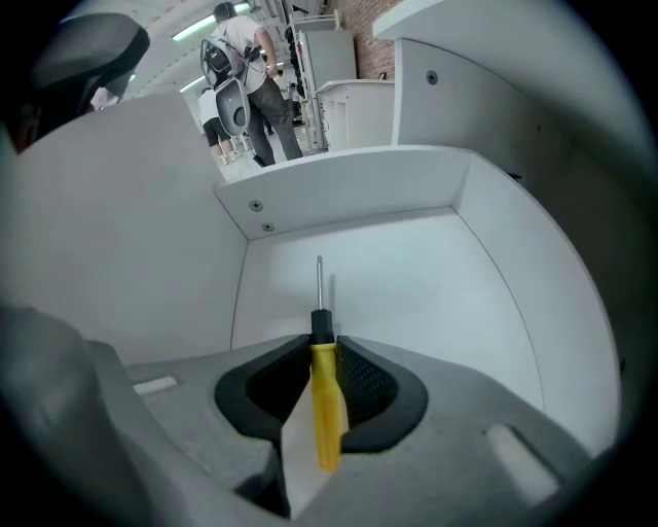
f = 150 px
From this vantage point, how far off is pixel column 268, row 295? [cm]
About 15.0cm.

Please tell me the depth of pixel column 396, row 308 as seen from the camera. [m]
Depth: 0.127m.

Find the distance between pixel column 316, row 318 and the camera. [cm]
Roughly 11.2cm from the viewpoint.

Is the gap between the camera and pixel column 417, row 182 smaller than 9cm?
no

